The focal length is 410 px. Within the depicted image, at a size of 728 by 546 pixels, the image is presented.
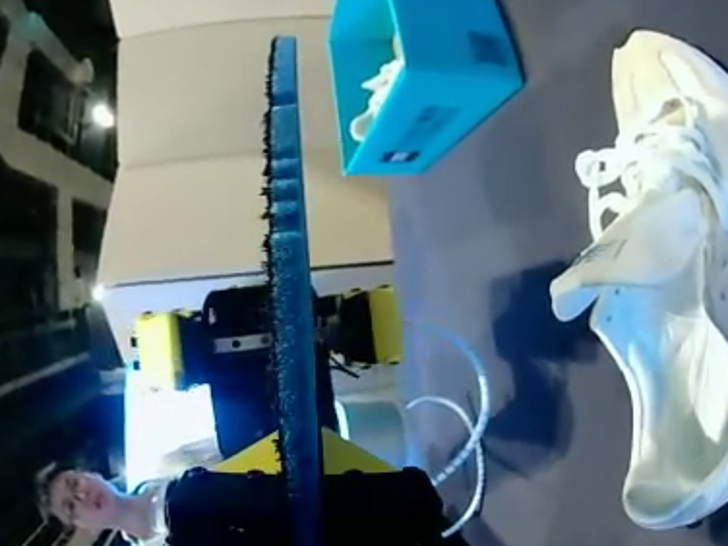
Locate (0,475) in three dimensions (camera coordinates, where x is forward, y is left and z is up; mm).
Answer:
(3129, 4490, -2618)

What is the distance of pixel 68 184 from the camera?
4.498 m

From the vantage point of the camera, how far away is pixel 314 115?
2.037 metres

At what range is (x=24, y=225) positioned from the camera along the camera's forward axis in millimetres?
3797

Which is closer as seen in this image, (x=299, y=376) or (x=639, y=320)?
(x=299, y=376)

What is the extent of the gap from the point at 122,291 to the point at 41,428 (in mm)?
4484

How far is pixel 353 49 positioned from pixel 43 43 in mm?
5614

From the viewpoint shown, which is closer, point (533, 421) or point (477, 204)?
point (533, 421)

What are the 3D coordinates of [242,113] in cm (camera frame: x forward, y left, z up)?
(199.9, 62.6, 86.2)

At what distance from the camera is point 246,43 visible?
1.966 m

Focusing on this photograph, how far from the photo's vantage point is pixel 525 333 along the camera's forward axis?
1.475 ft

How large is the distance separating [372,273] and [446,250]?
1.237m

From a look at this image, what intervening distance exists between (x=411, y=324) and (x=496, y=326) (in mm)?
355

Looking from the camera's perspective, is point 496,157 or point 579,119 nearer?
point 579,119

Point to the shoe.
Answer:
(696, 308)

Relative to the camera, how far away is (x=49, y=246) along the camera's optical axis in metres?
4.253

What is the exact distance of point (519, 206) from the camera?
44.4 centimetres

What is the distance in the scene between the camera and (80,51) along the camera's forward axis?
4.109m
